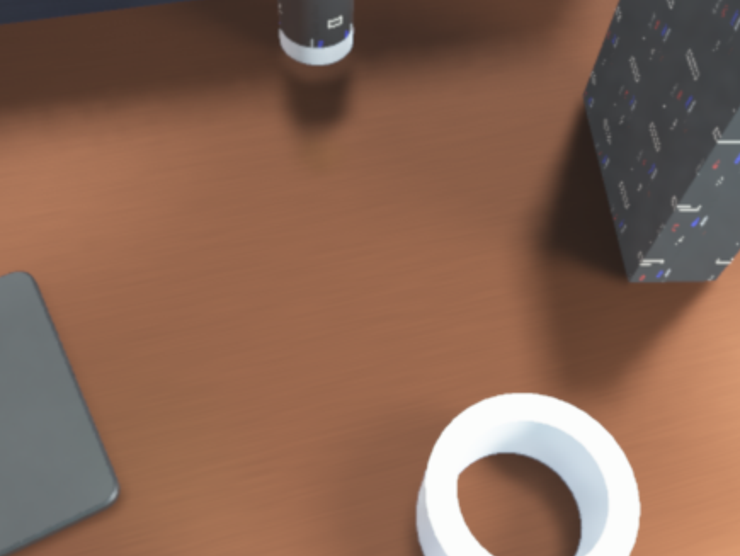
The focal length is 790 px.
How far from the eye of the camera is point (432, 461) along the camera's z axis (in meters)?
0.380

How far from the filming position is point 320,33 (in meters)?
0.564

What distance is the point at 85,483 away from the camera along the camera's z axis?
1.337ft

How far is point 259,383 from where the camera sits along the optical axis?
0.451 m

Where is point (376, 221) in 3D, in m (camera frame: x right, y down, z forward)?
(0.005, -0.036, 0.516)

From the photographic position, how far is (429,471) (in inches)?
14.87

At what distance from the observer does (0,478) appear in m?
0.407

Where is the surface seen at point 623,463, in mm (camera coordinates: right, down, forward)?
(127, 93, 384)

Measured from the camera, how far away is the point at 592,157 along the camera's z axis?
555 mm

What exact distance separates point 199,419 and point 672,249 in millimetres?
294

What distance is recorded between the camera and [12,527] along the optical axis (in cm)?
39.4

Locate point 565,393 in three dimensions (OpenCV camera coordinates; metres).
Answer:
(0.115, 0.068, 0.456)

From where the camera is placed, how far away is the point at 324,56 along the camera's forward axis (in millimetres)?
583
